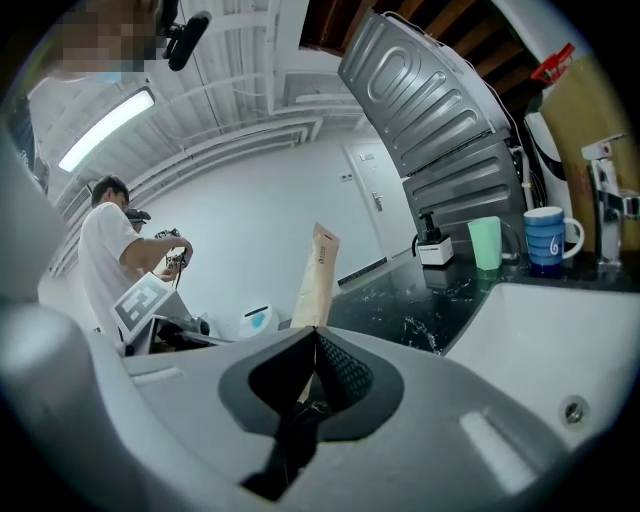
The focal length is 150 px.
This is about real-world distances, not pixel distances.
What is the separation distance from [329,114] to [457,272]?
7.806 feet

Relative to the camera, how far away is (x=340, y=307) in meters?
0.331

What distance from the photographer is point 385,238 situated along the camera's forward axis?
227.3 centimetres

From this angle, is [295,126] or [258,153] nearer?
[295,126]

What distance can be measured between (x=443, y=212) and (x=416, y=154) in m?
0.277

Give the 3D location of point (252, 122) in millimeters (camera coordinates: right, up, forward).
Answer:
(-869, 1709, 1530)

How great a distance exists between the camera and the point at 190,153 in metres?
1.207

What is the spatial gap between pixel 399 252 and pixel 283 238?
1.852 m

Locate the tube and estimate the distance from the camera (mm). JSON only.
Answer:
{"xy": [313, 276], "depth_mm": 160}

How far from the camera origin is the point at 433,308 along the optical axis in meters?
0.199

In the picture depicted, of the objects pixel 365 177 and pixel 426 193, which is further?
pixel 365 177

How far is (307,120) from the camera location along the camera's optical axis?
5.113 ft

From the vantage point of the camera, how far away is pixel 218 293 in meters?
1.727

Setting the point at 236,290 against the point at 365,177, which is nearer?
the point at 236,290

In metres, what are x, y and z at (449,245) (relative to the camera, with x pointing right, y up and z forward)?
(0.327, 0.018, 0.310)

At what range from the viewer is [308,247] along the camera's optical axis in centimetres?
200.0

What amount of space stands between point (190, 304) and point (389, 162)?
3876 millimetres

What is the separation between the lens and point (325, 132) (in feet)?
6.850
